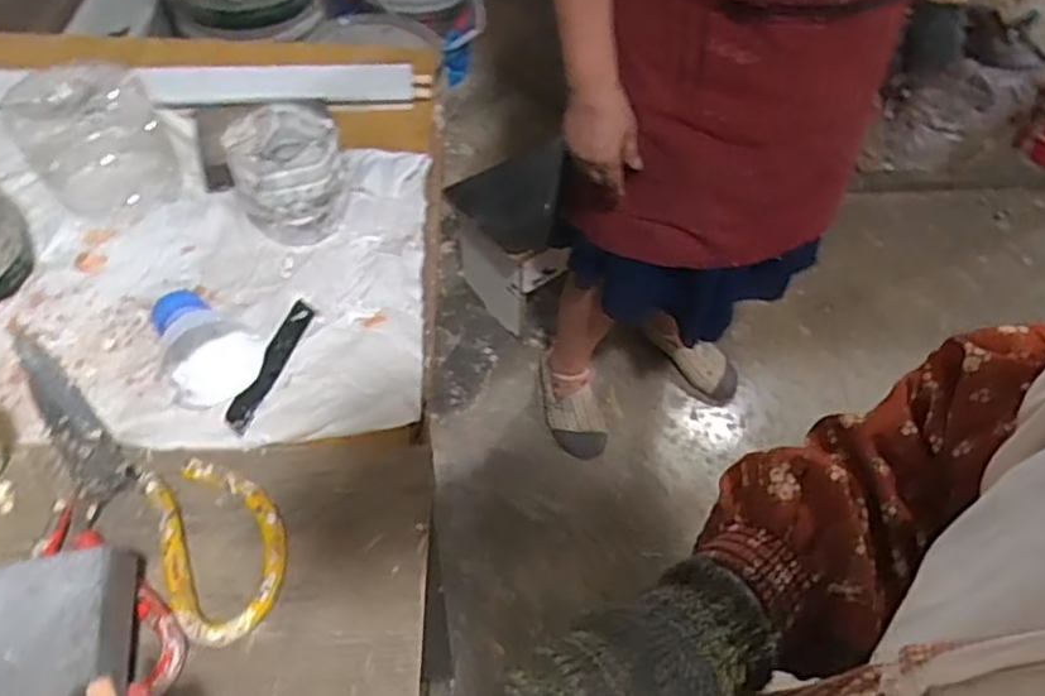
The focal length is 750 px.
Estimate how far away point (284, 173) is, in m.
0.48
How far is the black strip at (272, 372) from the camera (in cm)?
46.6
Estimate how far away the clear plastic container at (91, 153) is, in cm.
51.8
